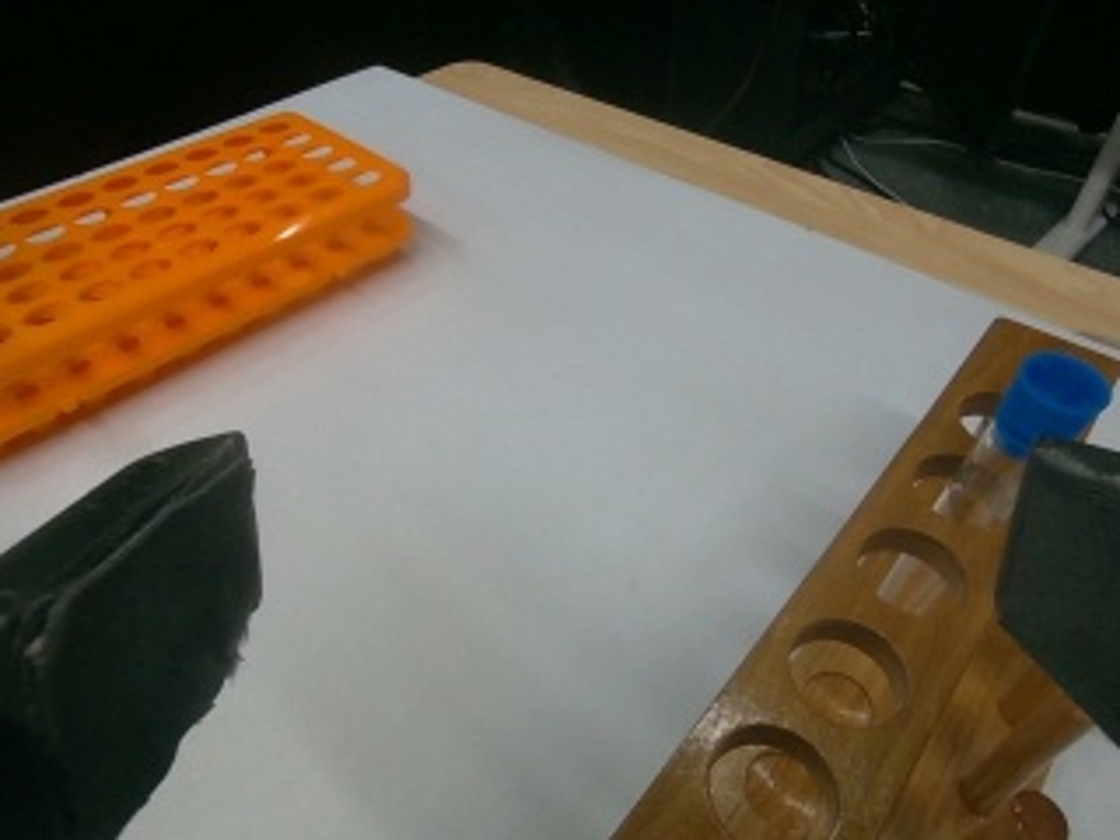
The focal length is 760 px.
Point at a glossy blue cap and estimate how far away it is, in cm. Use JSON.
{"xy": [1058, 397], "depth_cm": 14.6}
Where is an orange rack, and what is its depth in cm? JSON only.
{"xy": [92, 281], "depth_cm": 32.5}
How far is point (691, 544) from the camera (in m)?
0.28
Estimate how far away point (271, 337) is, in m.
0.37
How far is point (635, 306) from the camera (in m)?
0.38
